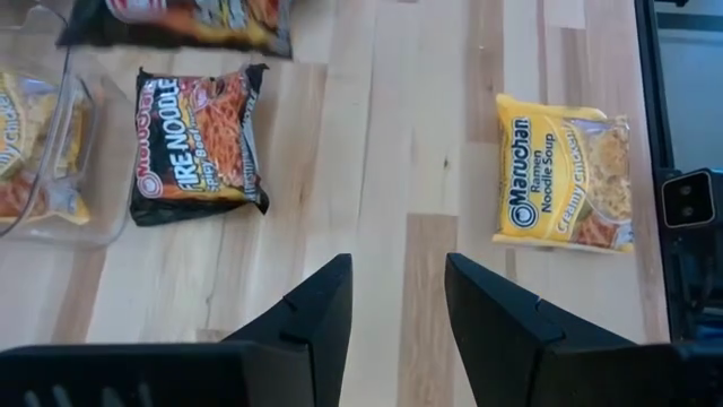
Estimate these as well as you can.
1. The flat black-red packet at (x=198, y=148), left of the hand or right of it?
Left.
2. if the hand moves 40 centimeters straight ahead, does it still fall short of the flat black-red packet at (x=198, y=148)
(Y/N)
N.
